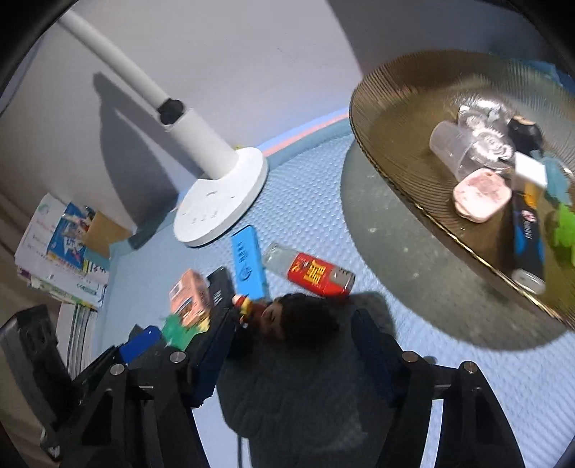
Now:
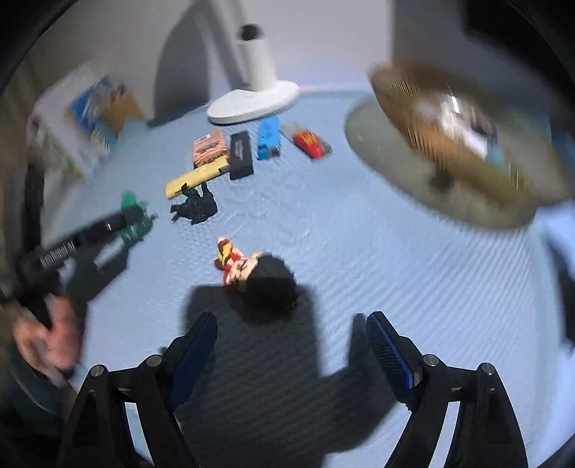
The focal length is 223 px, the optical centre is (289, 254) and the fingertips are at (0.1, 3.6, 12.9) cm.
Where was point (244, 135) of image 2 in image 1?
[223, 276]
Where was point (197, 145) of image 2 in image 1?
[172, 303]
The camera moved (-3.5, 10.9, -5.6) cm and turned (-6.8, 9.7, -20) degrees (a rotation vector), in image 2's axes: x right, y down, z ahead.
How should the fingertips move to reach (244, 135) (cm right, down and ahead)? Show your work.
In image 1: (223, 276)
Lens distortion: too large to triangulate
Estimated depth: about 22.4 cm
Right of the camera: about -5.1 cm
Down from the camera: about -13.6 cm
Offset = (right, down, depth) - fingertips = (-5.1, -13.6, 22.4) - (0.1, 3.6, 12.9) = (-5.2, -17.2, 9.5) cm
Between the fingers? no
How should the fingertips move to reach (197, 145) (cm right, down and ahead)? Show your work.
In image 1: (172, 303)
Lens distortion: too large to triangulate
Estimated depth: about 22.5 cm
Right of the camera: about -11.1 cm
Down from the camera: about -13.0 cm
Offset = (right, down, depth) - fingertips = (-11.1, -13.0, 22.5) - (0.1, 3.6, 12.9) = (-11.2, -16.6, 9.6) cm
Between the fingers? no
